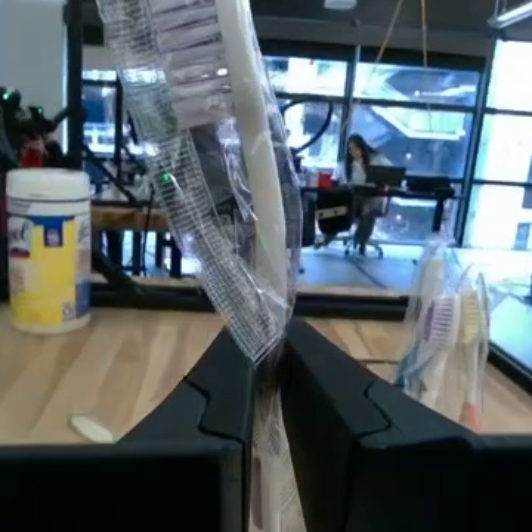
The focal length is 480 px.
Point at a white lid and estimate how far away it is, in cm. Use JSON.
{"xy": [34, 183], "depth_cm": 59.3}
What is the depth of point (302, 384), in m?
0.083
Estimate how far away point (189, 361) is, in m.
0.590
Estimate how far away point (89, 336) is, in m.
0.640
